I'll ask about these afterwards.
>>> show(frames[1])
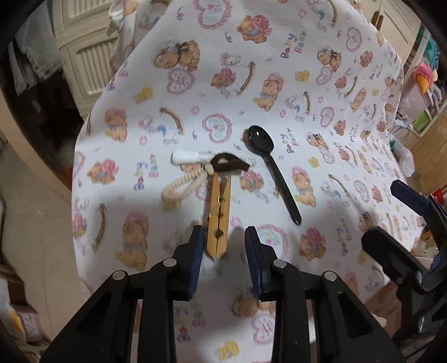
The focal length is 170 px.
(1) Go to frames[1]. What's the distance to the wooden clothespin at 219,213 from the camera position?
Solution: Close to 12.6 cm.
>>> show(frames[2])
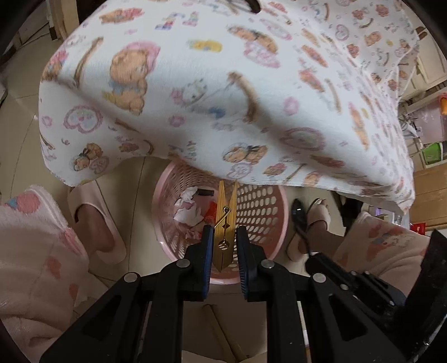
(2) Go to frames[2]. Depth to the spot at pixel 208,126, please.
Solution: Maybe 9.7 cm.
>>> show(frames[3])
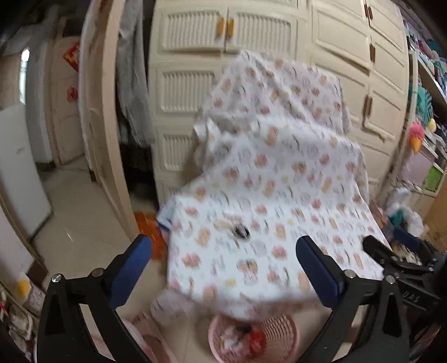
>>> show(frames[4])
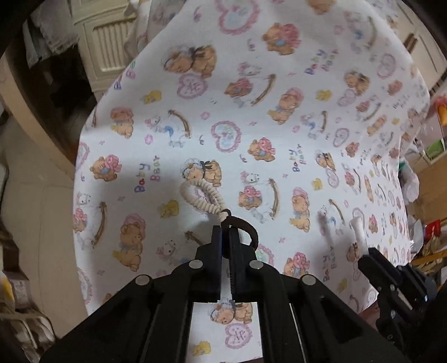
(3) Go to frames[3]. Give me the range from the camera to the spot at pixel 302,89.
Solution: It's 45.9 cm away.
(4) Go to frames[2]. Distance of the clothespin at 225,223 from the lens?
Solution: About 12.2 cm.
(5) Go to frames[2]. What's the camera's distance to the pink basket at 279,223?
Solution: I'd estimate 31.3 cm.
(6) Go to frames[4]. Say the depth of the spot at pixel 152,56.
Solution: 8.2 cm.
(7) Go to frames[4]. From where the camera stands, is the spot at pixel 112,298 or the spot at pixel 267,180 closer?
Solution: The spot at pixel 112,298 is nearer the lens.
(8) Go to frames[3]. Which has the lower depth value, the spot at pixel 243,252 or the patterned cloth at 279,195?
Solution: That would be the spot at pixel 243,252.
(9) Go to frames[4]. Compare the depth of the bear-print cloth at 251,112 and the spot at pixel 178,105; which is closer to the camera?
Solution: The spot at pixel 178,105, it seems.
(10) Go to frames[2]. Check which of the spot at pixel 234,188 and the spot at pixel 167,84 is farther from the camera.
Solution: The spot at pixel 234,188 is further.
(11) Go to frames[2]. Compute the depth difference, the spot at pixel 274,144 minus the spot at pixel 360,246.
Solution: Estimated -16.7 cm.
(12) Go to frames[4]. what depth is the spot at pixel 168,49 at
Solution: That's 8.1 cm.
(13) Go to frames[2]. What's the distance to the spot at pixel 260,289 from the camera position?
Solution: Looks like 6.5 cm.
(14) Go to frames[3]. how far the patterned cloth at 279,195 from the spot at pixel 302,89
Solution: They're about 36.7 cm apart.
